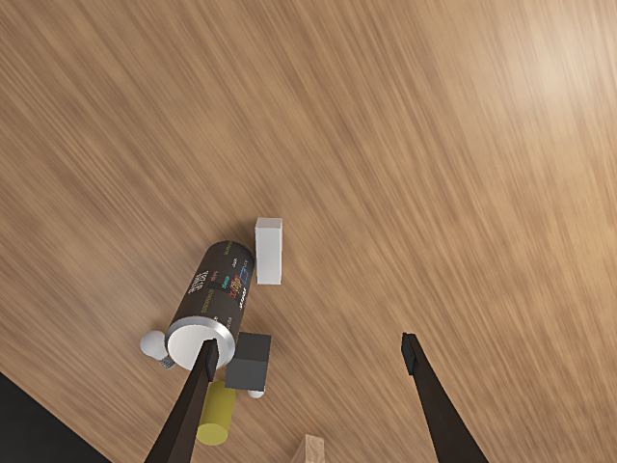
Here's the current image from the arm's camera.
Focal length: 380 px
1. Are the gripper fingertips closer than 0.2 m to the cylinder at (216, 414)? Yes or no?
No.
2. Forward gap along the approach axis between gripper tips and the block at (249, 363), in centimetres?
18.9 cm along the approach axis.
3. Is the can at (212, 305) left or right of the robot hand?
Looks like left.
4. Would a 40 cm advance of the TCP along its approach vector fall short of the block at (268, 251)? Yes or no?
No.
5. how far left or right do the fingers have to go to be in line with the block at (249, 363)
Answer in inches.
That's 2.4 in to the left.
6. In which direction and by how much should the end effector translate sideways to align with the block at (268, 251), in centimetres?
3.6 cm to the left, more or less.
